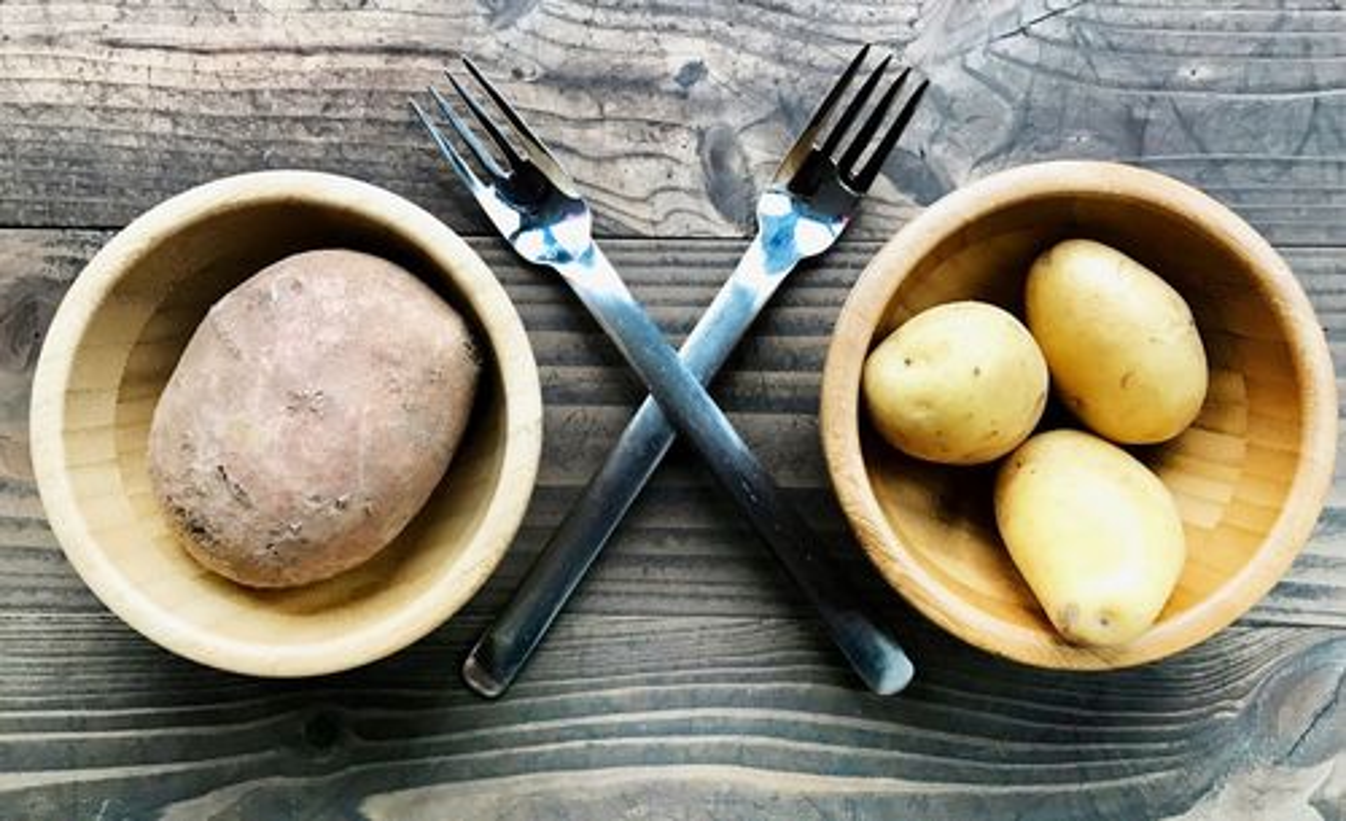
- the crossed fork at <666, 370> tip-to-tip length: 8 inches.
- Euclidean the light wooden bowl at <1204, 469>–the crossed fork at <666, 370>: 6 inches.
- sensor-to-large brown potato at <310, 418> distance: 23 inches.
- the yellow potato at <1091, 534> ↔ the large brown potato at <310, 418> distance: 8 inches.
